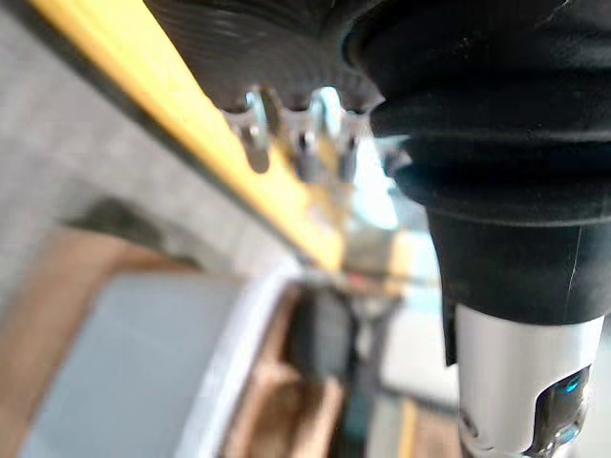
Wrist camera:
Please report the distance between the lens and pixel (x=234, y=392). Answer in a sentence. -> The camera's distance to pixel (x=234, y=392) comes out to 0.298 m.
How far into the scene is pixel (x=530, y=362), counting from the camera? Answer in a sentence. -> From where the picture was taken, pixel (x=530, y=362) is about 0.112 m away.
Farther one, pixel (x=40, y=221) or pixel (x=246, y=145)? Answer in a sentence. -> Of pixel (x=40, y=221) and pixel (x=246, y=145), the one sitting further away is pixel (x=40, y=221).
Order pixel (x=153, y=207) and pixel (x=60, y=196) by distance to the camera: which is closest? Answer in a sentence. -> Out of pixel (x=153, y=207) and pixel (x=60, y=196), closest to the camera is pixel (x=60, y=196).
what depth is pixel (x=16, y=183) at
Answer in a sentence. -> The distance from the camera to pixel (x=16, y=183) is 0.492 m.
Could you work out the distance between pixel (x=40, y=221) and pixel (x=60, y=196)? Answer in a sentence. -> A straight line from pixel (x=40, y=221) to pixel (x=60, y=196) would be 0.059 m long.
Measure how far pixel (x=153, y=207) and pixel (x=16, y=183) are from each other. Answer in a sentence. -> The distance from pixel (x=153, y=207) to pixel (x=16, y=183) is 0.272 m.
